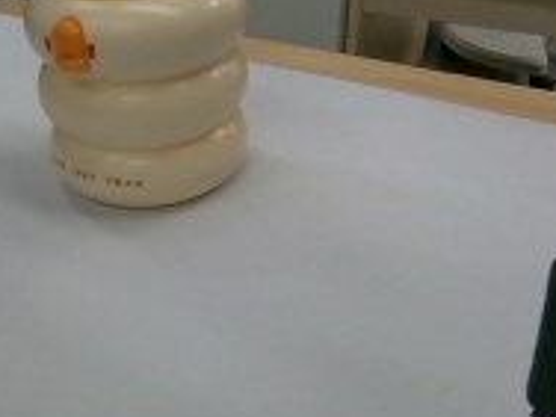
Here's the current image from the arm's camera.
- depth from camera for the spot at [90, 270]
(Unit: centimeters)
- 27.2 cm
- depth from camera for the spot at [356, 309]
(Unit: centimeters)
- 25.8 cm
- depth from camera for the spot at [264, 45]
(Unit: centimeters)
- 54.7 cm
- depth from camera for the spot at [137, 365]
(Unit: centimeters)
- 22.8 cm
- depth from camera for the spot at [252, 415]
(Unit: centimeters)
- 21.2 cm
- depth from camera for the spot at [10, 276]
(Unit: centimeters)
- 26.6 cm
